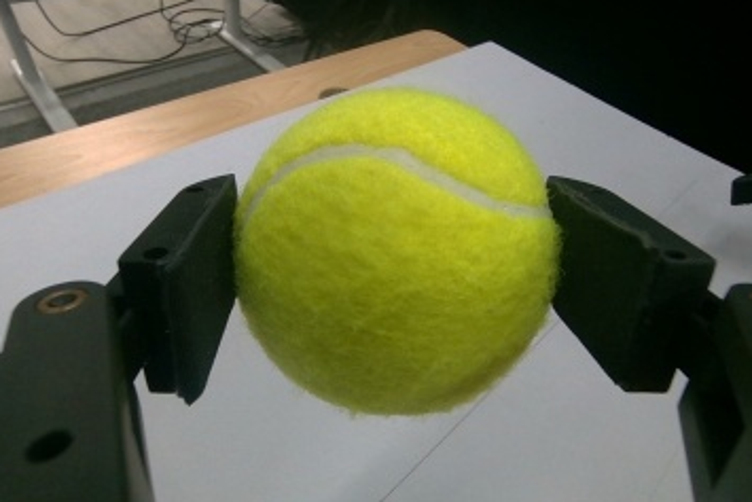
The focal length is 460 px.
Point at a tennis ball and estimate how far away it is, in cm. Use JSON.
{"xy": [399, 234], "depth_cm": 7.9}
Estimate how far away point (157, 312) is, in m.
0.075
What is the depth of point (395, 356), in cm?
8.5
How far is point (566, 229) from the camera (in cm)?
9.7
